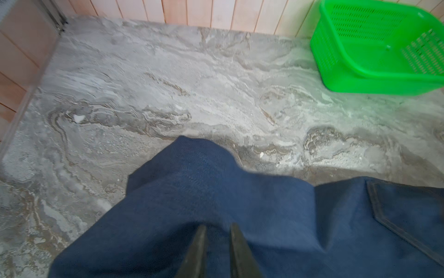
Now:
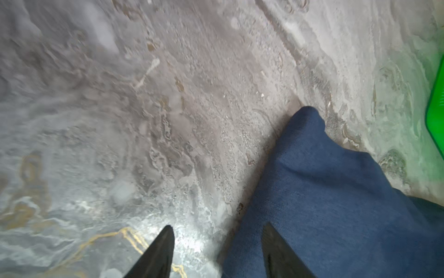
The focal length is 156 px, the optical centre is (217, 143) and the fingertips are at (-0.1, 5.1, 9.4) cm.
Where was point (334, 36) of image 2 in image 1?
[215, 113]
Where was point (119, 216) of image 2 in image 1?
out of view
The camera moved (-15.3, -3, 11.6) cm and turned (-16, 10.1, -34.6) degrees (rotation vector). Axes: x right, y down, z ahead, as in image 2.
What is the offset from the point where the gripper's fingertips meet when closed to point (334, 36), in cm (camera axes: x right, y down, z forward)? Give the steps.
Match in image 1: (215, 113)
Lens distortion: small
With the camera's turn undone = (215, 113) rotated by (16, -10.1, 34.6) degrees = (220, 62)
Disparity in x = 220 − 334 = -114 px
Pixels from centre = 220 − 217 = 3 px
Depth = (focal length × move right − pixels from centre × move ahead) ÷ disparity = (156 × (-15.3) − 3 × 11.6) ÷ (-114) = (-2386.8 − 34.8) ÷ (-114) = -2421.6 ÷ (-114) = 21.2 cm
Right of the camera ≈ 16.0 cm
Down from the camera ≈ -13.6 cm
From the fingertips = (right, down, depth) − fingertips = (16.0, -13.6, 21.2) − (-0.1, 5.1, 9.4) = (16.1, -18.7, 11.8) cm
Would the fingertips close on that exact spot? no
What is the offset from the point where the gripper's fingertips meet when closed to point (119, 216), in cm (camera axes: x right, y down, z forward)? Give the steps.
Match in image 1: out of view, so can't triangulate
Depth ≈ 12.3 cm
Right of the camera ≈ -7.7 cm
Down from the camera ≈ 5.4 cm
From the fingertips = (right, down, depth) − fingertips = (-7.7, 5.4, 12.3) − (-0.1, 5.1, 9.4) = (-7.6, 0.3, 2.9) cm
Would the fingertips close on that exact spot? no
